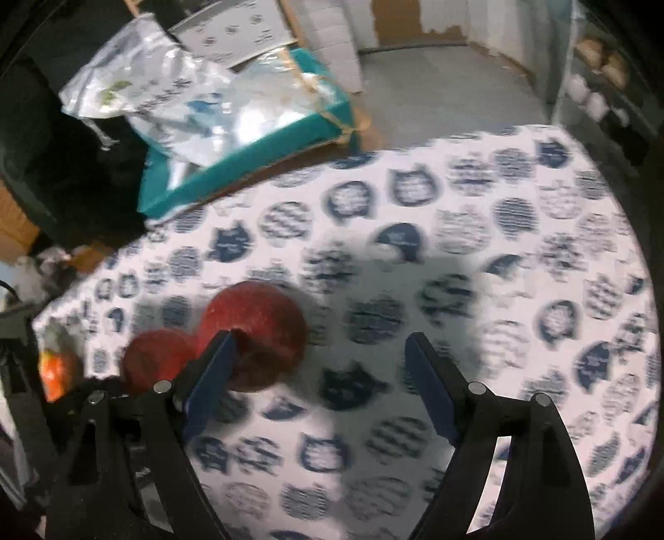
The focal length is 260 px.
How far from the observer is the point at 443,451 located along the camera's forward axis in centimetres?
12.1

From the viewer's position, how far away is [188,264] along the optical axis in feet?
0.709

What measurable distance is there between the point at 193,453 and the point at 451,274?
25.6 cm

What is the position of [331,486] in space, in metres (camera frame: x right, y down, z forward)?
(0.007, 0.151, 0.130)

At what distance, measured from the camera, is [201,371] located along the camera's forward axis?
0.263ft

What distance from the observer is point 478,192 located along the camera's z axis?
16.5 cm

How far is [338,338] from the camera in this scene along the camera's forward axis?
0.172 metres

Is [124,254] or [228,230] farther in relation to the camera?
[124,254]

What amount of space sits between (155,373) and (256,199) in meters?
0.158

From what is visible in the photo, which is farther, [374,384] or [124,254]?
[124,254]

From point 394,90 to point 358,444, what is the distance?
110.3cm

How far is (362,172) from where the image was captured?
7.31 inches

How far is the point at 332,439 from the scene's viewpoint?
0.480 feet

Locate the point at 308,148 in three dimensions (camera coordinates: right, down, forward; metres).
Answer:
(-0.016, -0.160, 0.317)

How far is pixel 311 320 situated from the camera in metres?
0.181

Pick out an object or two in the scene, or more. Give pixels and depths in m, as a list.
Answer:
- held apple [155,357]: 0.145 m

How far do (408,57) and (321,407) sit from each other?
1.455 meters

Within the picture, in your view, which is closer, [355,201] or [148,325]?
[355,201]
